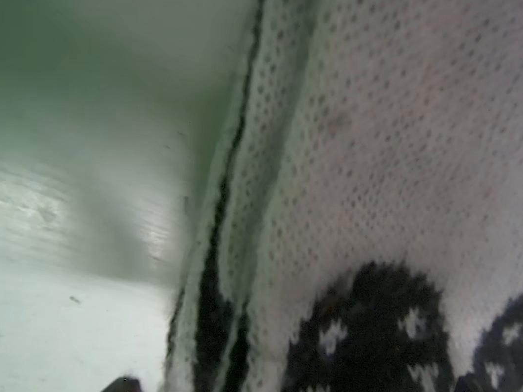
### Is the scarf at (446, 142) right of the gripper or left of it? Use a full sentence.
From the hand's current position, the scarf at (446, 142) is to the right.

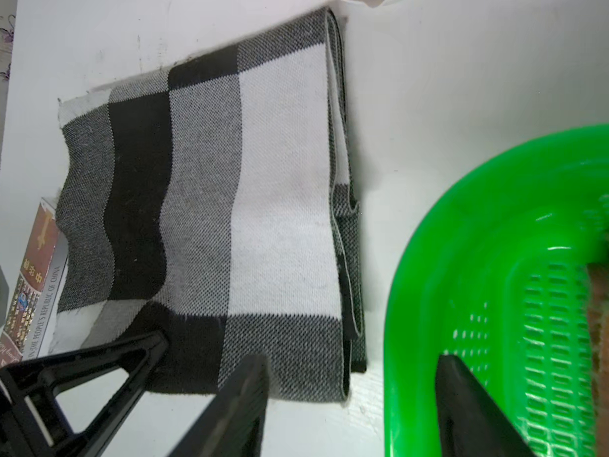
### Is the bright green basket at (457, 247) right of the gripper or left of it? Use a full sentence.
From the hand's current position, the bright green basket at (457, 247) is to the right.

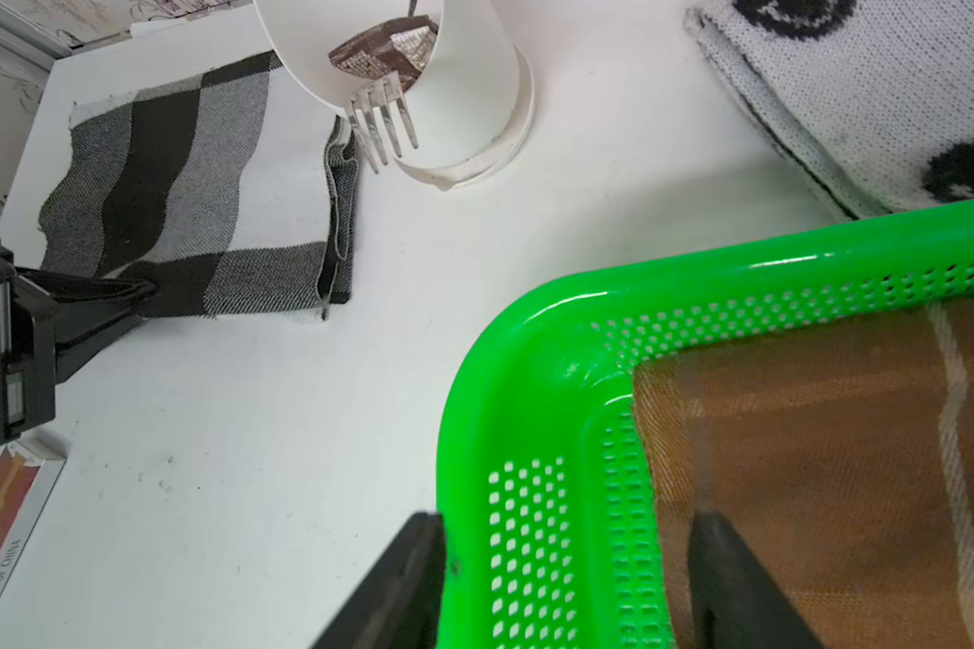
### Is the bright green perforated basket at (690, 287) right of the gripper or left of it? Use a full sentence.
From the hand's current position, the bright green perforated basket at (690, 287) is to the right.

